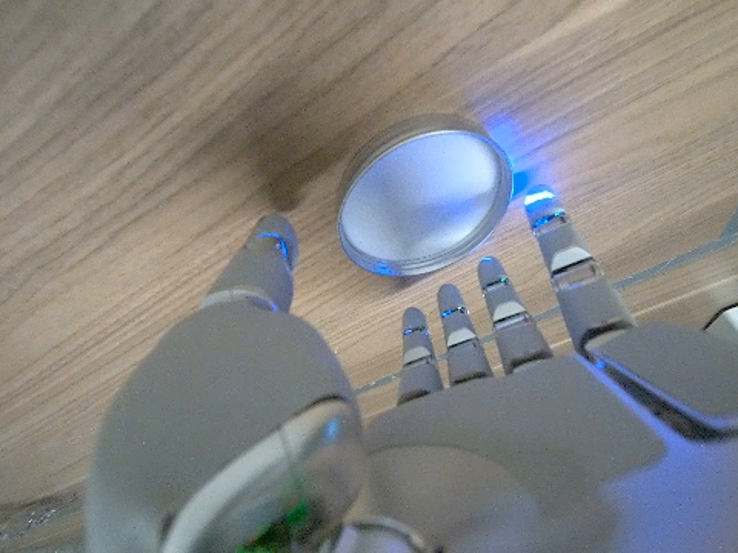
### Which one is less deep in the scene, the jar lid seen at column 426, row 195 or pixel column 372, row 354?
It's the jar lid seen at column 426, row 195.

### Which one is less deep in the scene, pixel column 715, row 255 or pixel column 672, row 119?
It's pixel column 672, row 119.

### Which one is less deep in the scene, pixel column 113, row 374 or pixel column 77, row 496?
It's pixel column 113, row 374.

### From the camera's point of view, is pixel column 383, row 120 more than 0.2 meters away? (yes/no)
No.

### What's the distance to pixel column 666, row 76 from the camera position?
Somewhere near 0.144 meters.

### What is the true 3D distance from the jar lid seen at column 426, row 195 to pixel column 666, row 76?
I'd say 0.110 meters.

